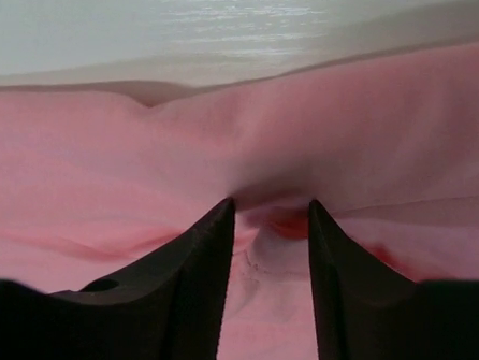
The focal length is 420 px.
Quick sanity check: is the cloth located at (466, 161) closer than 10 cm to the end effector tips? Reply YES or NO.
YES
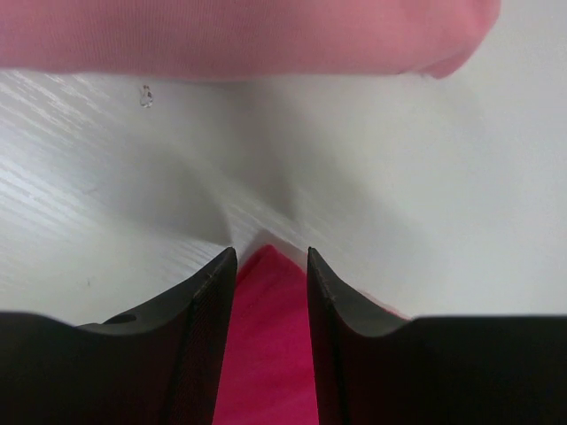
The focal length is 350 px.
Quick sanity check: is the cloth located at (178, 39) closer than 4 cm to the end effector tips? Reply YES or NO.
NO
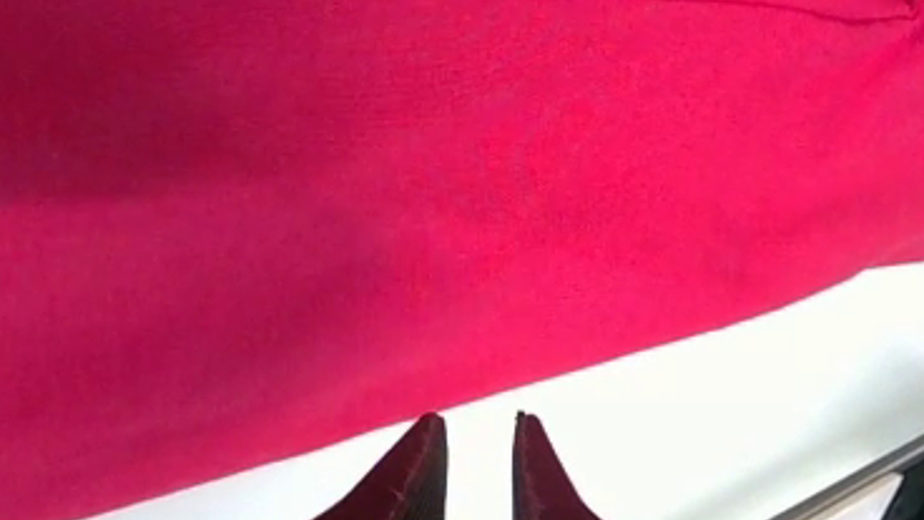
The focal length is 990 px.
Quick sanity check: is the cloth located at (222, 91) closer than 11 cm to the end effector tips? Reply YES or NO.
YES
